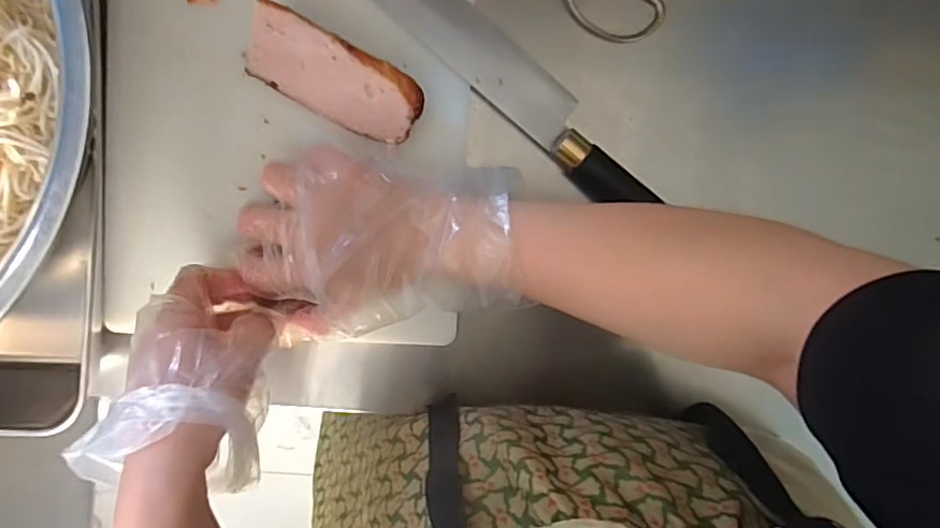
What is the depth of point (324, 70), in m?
0.386
